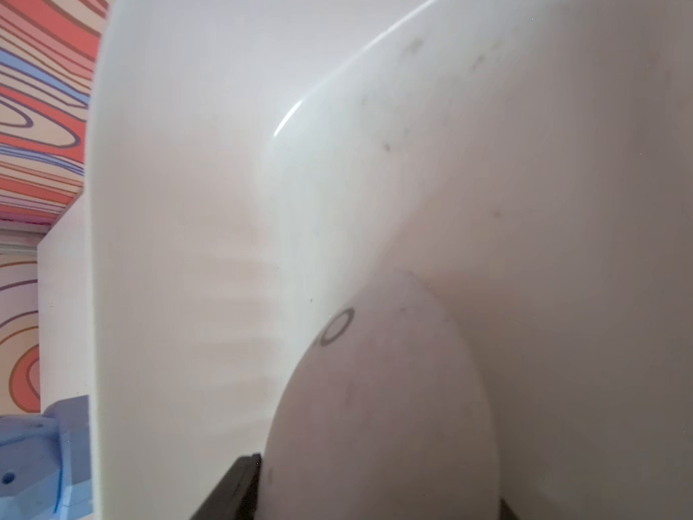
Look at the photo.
<question>Operator question: is the small blue figurine at column 0, row 479 to the gripper's left in this view? True or false?</question>
<answer>true</answer>
<question>Along the gripper's forward direction, how far do the fingertips have left to the small blue figurine at column 0, row 479 in centimetres?</question>
<answer>3.7</answer>
<question>Find the gripper-frame vertical offset from the pointing axis to the small blue figurine at column 0, row 479. Measure in centimetres. Count up as positive.</question>
<answer>-5.5</answer>
